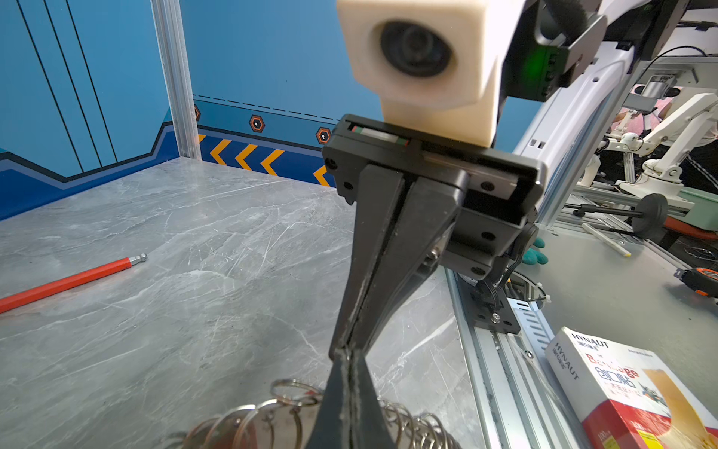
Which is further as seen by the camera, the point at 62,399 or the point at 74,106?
the point at 74,106

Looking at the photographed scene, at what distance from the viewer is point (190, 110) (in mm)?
709

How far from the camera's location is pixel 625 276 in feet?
1.65

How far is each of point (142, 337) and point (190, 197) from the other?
320mm

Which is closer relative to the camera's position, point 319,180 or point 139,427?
point 139,427

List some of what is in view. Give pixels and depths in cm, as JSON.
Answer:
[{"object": "blue wall", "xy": [98, 77], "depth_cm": 51.5}]

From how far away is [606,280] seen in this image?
1.582ft

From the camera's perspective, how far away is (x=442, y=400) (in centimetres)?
25.7

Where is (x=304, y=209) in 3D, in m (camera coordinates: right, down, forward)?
(-0.099, -0.021, 0.548)

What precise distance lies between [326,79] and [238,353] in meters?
0.59

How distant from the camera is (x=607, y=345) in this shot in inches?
11.14

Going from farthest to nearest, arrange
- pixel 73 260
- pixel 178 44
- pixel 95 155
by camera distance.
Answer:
1. pixel 178 44
2. pixel 95 155
3. pixel 73 260

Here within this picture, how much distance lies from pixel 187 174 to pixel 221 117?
19.8 centimetres

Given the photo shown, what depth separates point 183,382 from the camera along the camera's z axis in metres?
0.24

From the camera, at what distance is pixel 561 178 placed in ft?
2.00

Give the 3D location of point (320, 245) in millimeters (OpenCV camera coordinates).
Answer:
(-53, 43, 448)

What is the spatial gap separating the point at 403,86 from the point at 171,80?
81.7 cm

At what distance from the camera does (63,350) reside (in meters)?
0.25
